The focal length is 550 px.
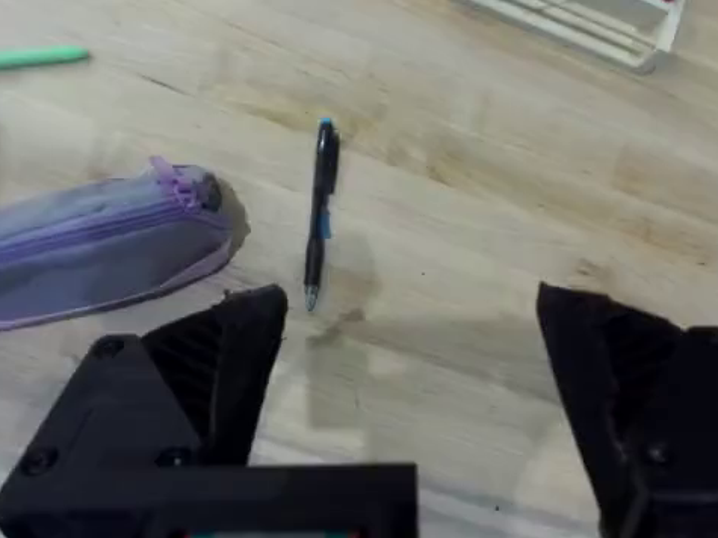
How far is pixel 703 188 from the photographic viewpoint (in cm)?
44.2

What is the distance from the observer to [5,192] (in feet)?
1.384

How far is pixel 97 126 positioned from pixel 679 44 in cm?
48.2

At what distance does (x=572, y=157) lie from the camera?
0.441 m

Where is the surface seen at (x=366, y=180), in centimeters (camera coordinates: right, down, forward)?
(0.6, -6.9, 43.2)

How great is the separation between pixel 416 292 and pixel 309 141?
0.144m

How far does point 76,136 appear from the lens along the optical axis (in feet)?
1.404

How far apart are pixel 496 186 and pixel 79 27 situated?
0.342 meters

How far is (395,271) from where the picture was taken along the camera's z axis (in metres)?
0.425

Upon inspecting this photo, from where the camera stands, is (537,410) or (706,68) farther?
(706,68)

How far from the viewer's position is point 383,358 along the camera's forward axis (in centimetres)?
41.7

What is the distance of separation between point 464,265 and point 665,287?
0.552 ft

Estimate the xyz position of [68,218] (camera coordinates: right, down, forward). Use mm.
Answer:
(-161, -29, 325)

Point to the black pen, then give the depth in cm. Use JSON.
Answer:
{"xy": [319, 210], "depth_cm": 42.3}

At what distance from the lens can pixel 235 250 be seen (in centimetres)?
42.3

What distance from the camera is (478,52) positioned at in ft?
1.470

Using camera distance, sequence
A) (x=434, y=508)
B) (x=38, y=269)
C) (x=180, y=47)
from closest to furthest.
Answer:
(x=38, y=269)
(x=434, y=508)
(x=180, y=47)

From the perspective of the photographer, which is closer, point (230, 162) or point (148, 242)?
point (148, 242)

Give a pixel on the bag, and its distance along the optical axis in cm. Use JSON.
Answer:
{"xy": [71, 254], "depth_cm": 32.9}
